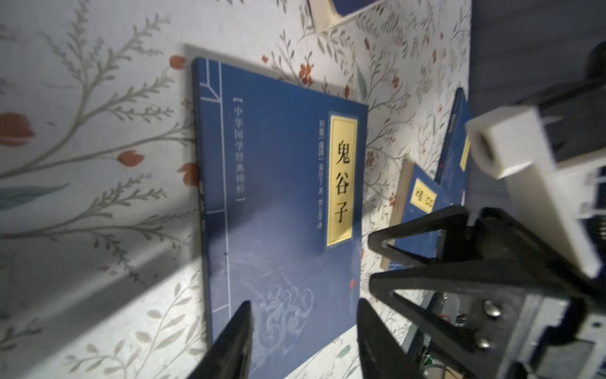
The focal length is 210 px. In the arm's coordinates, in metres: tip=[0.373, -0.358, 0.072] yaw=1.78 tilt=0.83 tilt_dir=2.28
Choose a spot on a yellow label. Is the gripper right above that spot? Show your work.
Yellow label: at (344, 127)
Where the gripper would land: (251, 272)
Error right in the picture ~ 0.084 m
Error up in the picture ~ 0.089 m
Picture right, in the arm's axes = (cos(yaw), sin(yaw)) = (cos(1.78), sin(1.78)) = (-0.208, 0.978)
Picture up, in the arm's axes = (-sin(yaw), cos(yaw)) = (-0.978, -0.208)
Move = error right * picture right + error up * picture up = 0.084 * (-0.208, 0.978) + 0.089 * (-0.978, -0.208) = (-0.105, 0.064) m
Goal = tip + move = (0.373, -0.358) + (-0.105, 0.064) = (0.268, -0.294) m
Length of the move = sqrt((-0.105)**2 + 0.064**2) = 0.123 m
Lined up (within 0.02 m)? 0.123 >= 0.02, so no
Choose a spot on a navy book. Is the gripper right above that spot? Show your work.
Navy book: at (451, 174)
Where the gripper would land: (251, 272)
Error right in the picture ~ 0.412 m
Error up in the picture ~ 0.044 m
Picture right, in the arm's axes = (cos(yaw), sin(yaw)) = (cos(1.78), sin(1.78)) = (-0.208, 0.978)
Picture up, in the arm's axes = (-sin(yaw), cos(yaw)) = (-0.978, -0.208)
Move = error right * picture right + error up * picture up = 0.412 * (-0.208, 0.978) + 0.044 * (-0.978, -0.208) = (-0.129, 0.394) m
Goal = tip + move = (0.373, -0.358) + (-0.129, 0.394) = (0.244, 0.036) m
Length of the move = sqrt((-0.129)**2 + 0.394**2) = 0.415 m
Lined up (within 0.02 m)? 0.415 >= 0.02, so no
